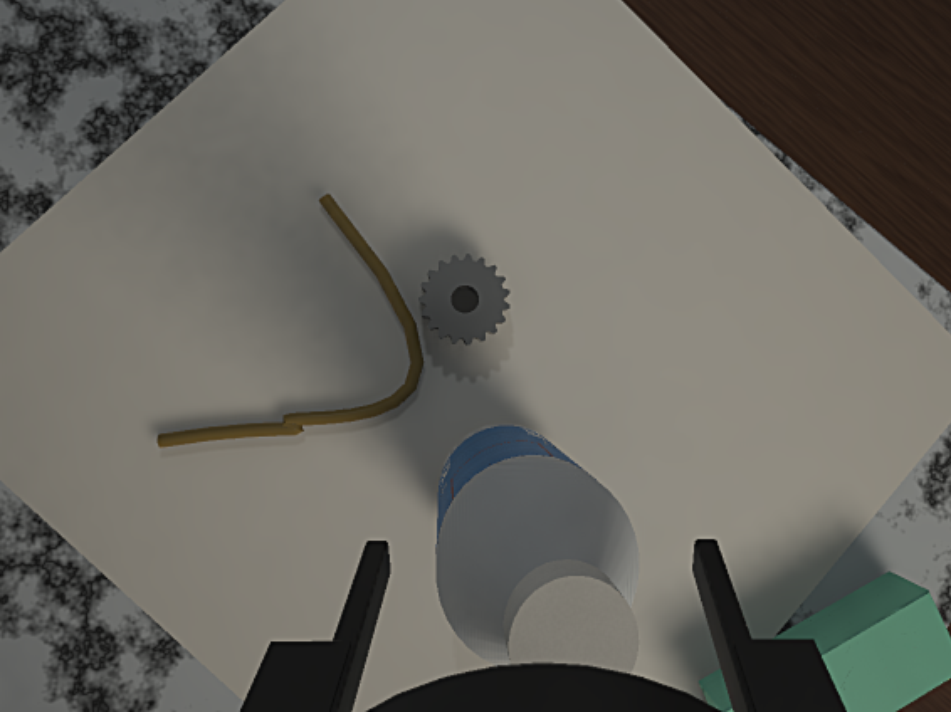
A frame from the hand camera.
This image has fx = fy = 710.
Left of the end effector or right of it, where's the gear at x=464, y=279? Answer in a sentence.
The side of the gripper that the gear at x=464, y=279 is on is the left.
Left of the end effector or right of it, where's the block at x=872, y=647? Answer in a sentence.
The side of the gripper that the block at x=872, y=647 is on is the right.
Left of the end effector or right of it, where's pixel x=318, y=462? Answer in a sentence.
The side of the gripper that pixel x=318, y=462 is on is the left.
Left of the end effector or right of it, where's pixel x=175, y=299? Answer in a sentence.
The side of the gripper that pixel x=175, y=299 is on is the left.
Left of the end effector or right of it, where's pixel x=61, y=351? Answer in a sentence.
The side of the gripper that pixel x=61, y=351 is on is the left.
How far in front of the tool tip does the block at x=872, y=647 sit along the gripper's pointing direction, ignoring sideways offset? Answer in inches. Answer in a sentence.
Measured along the approach axis, the fingertips are short of the block at x=872, y=647 by 4.8 in.
